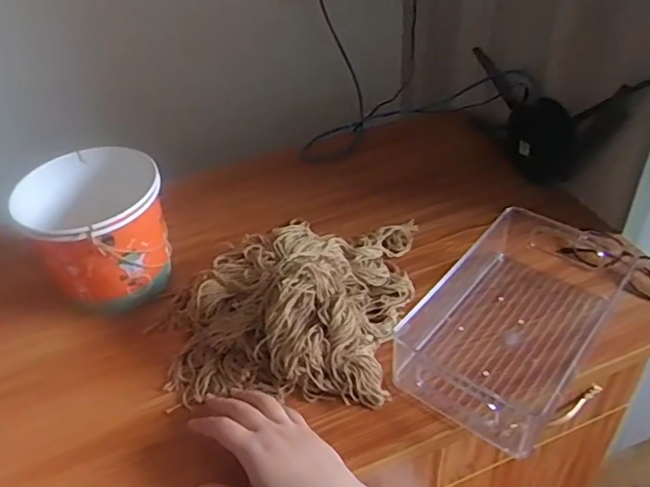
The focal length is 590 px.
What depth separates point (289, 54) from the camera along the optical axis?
110.1 cm

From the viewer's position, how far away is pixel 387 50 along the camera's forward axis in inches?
45.21

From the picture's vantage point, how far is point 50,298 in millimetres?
694

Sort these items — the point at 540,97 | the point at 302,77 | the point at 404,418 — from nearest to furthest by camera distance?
the point at 404,418 → the point at 540,97 → the point at 302,77

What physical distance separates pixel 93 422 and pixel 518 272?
49.8 cm

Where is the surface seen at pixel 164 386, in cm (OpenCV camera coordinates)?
(-16.6, 14.8, 61.7)

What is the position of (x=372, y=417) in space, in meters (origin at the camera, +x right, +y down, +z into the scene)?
(0.046, 0.167, 0.572)

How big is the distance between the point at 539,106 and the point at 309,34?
0.45 metres

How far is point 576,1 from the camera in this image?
68.0 centimetres

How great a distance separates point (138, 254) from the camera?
66.4 centimetres

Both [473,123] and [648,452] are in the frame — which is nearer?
[473,123]

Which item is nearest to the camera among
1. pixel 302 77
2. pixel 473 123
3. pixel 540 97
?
pixel 540 97

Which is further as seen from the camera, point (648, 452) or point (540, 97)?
point (648, 452)

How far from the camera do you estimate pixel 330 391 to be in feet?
1.93

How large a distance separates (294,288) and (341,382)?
10.4 centimetres

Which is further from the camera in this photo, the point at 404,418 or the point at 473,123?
the point at 473,123

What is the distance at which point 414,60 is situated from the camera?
108.9 cm

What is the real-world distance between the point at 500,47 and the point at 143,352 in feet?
2.12

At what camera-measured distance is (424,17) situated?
1024 mm

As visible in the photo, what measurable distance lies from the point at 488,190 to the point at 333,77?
1.107 ft

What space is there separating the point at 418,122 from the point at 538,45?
0.710 feet

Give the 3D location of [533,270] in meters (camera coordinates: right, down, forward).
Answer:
(0.244, 0.032, 0.695)

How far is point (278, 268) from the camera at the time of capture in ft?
2.03
